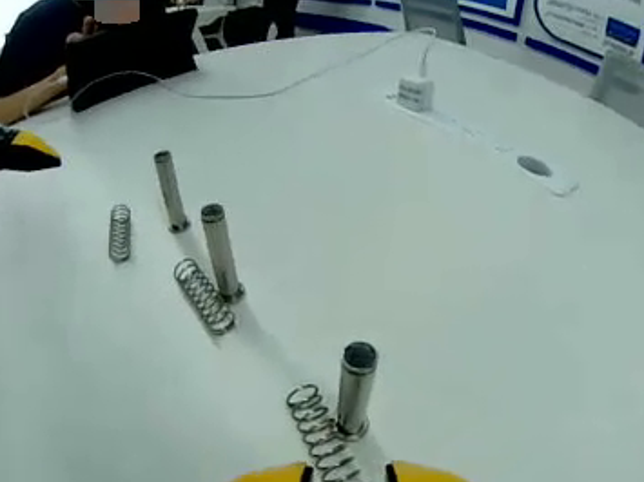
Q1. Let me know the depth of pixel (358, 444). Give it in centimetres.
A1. 14.3 centimetres

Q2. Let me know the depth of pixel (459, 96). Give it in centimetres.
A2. 50.9 centimetres

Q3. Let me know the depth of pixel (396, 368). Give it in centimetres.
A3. 17.3 centimetres

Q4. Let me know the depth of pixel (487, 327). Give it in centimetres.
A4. 19.2 centimetres

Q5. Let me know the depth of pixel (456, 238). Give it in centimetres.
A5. 25.1 centimetres

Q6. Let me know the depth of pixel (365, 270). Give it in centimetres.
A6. 22.4 centimetres

